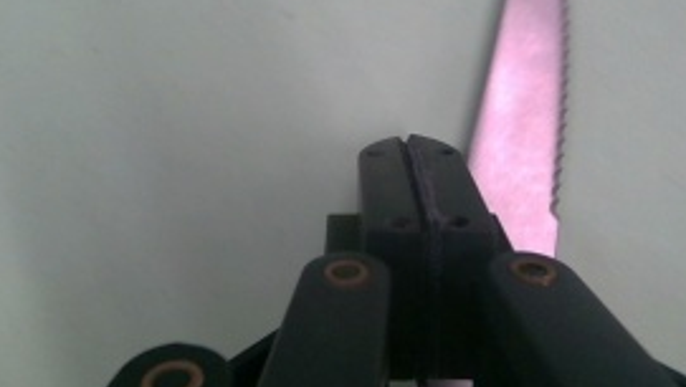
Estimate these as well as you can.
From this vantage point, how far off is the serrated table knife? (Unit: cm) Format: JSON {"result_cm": 11.1}
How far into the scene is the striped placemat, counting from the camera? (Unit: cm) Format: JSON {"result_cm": null}
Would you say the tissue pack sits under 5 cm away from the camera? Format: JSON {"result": null}
